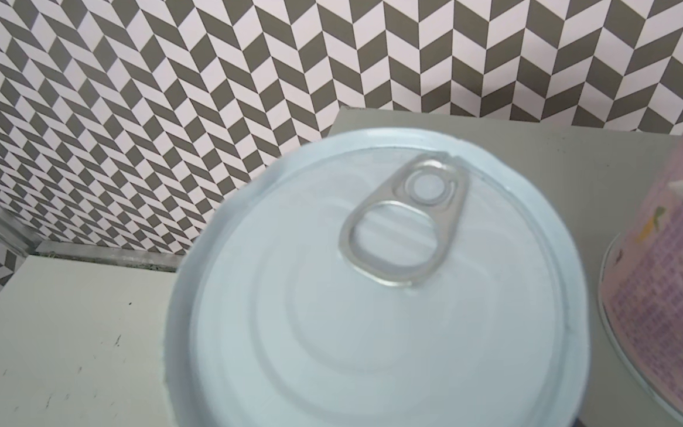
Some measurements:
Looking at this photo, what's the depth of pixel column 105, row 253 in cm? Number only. 67.8
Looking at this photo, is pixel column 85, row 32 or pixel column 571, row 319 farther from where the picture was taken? pixel column 85, row 32
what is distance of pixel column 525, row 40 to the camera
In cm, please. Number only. 26.7
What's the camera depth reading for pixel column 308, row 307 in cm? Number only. 6.7
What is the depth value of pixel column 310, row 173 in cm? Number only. 8.5
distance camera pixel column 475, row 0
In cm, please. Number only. 25.7
